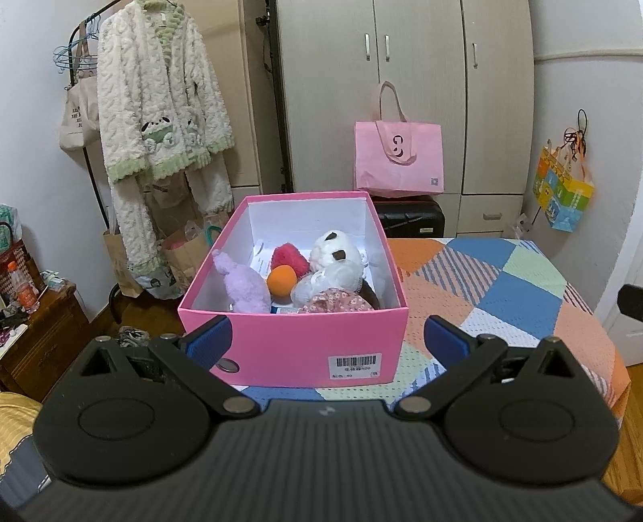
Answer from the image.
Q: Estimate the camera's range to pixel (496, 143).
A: 1061 mm.
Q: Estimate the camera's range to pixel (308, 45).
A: 916 mm.
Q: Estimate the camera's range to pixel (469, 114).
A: 1012 mm.
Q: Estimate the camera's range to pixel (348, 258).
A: 414 mm.
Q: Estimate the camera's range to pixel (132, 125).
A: 685 mm.
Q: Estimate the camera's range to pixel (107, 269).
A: 1265 mm.
